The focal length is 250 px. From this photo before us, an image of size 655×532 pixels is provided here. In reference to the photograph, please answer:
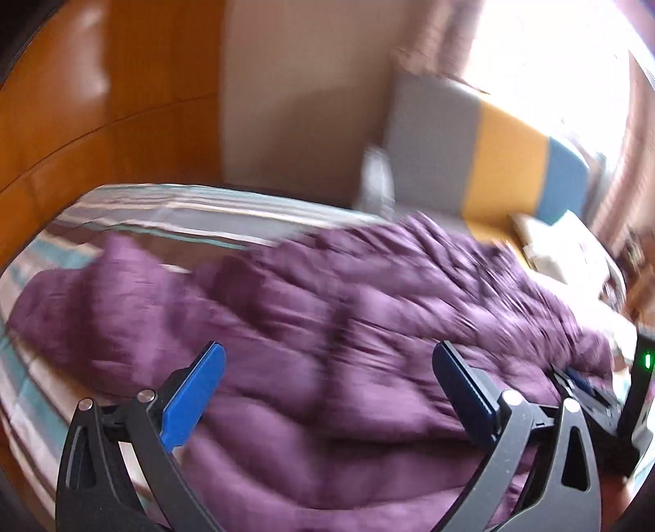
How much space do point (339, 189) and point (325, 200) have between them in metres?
0.110

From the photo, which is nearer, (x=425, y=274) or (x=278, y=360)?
(x=278, y=360)

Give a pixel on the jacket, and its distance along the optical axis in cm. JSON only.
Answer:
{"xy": [285, 294], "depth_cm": 18.7}

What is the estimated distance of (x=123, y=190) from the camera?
392 mm

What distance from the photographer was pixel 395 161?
33.15 inches

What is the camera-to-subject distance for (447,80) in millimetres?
729

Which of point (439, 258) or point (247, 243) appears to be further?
point (247, 243)

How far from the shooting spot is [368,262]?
228mm

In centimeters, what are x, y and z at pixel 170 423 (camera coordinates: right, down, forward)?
(-4.6, 4.5, 5.5)

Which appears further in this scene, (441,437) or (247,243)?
(247,243)

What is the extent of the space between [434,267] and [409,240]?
0.134 feet

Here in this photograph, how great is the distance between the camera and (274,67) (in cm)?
94.0

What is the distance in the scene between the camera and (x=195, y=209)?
1.107 feet

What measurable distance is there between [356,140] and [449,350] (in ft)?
4.109

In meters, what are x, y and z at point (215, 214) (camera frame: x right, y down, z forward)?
(-0.158, -0.085, 0.332)

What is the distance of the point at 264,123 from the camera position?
3.802 ft

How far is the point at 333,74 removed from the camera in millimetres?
924

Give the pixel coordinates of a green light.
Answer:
(648, 361)

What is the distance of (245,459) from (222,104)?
61.38 inches
